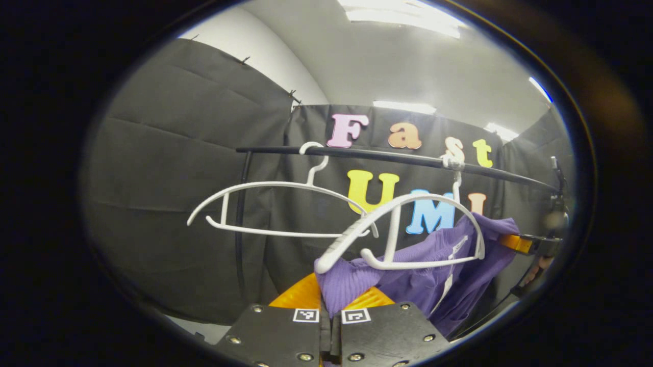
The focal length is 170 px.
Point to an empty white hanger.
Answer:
(275, 204)

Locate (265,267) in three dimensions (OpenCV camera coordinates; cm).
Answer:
(-41.5, 63.1, 91.7)

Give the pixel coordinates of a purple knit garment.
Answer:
(423, 287)

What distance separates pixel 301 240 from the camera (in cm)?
91.0

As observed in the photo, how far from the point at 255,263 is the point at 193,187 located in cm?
64.5

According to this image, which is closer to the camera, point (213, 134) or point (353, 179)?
point (213, 134)

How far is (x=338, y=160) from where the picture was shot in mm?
1059

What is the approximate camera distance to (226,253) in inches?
27.87

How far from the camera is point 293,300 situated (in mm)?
79

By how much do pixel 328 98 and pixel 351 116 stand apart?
2193 millimetres

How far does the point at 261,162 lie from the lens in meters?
0.99

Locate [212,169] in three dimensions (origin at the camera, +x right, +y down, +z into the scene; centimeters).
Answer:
(-58.6, -9.3, 69.2)

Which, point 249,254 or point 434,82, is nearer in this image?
point 249,254

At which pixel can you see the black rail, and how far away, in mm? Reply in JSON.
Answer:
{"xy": [387, 157], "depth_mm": 257}

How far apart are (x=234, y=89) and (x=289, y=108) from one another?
0.60 metres

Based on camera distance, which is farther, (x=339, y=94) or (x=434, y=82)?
(x=339, y=94)

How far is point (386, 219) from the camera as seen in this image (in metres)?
0.84

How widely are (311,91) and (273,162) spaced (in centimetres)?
173.6

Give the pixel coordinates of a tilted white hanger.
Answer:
(408, 204)

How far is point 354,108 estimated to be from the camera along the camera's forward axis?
114.8cm

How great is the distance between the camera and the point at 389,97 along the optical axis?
2.43 metres
